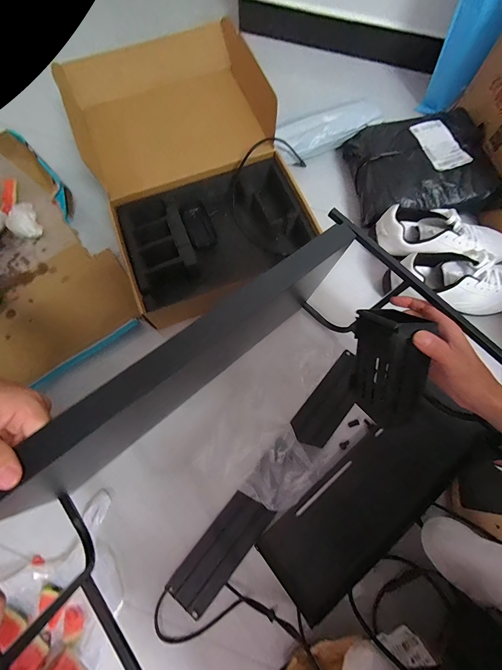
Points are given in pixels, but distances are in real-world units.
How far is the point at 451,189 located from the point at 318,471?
594 millimetres

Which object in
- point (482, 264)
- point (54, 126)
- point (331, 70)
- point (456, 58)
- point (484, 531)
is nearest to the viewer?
point (484, 531)

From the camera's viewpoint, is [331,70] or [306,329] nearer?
[306,329]

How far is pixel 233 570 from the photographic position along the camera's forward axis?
1.508ft

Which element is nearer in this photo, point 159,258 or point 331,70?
point 159,258

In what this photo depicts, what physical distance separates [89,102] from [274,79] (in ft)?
1.695

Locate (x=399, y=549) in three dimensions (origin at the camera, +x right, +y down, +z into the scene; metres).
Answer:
(0.234, 0.338, 0.458)

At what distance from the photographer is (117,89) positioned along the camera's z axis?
64.0 centimetres

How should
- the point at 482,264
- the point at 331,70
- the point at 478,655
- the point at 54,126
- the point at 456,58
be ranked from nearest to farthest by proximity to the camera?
1. the point at 478,655
2. the point at 482,264
3. the point at 456,58
4. the point at 54,126
5. the point at 331,70

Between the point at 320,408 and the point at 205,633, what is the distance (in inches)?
16.64

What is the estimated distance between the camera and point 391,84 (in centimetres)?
78.7

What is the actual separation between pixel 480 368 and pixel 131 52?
2.916ft

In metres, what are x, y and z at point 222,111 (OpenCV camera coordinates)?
(-0.062, -0.489, 0.637)

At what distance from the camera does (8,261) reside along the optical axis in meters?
0.623

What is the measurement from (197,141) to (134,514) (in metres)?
0.735

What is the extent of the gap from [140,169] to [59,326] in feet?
1.195

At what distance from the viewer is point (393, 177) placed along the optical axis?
23.17 inches

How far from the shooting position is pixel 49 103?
68.3 centimetres

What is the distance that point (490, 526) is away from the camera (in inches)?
16.90

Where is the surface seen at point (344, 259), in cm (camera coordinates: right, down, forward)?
(19.3, -15.6, 60.0)

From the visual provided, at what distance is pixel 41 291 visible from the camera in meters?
0.609

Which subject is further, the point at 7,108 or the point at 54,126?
the point at 54,126

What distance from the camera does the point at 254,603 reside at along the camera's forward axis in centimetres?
43.7
